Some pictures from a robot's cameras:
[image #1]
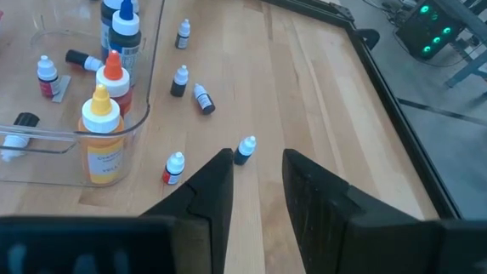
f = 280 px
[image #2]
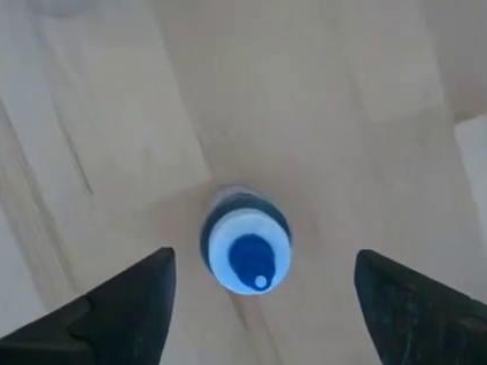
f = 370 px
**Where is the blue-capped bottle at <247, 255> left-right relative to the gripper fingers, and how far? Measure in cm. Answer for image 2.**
0.6 centimeters to the left

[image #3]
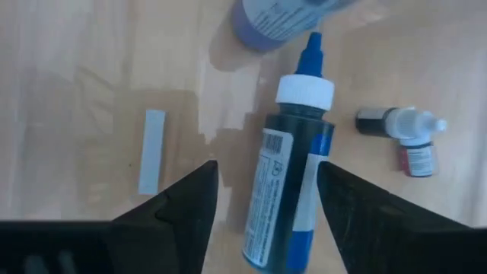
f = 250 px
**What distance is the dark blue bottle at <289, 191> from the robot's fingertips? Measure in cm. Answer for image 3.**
1.1 centimeters

